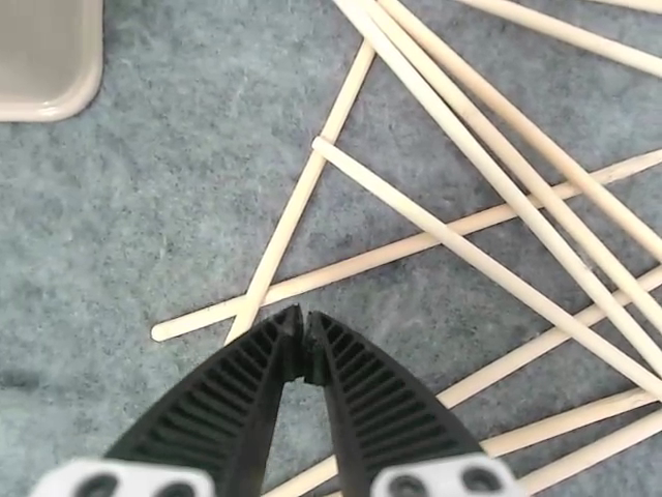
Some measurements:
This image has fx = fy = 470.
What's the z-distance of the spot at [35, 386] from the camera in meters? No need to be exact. 0.16
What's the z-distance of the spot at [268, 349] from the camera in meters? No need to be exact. 0.12
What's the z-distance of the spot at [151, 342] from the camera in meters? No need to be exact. 0.16
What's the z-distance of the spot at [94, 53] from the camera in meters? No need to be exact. 0.16
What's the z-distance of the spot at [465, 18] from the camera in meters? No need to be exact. 0.17
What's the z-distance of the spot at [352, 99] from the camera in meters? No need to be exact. 0.17
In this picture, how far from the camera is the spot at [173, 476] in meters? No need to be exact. 0.07
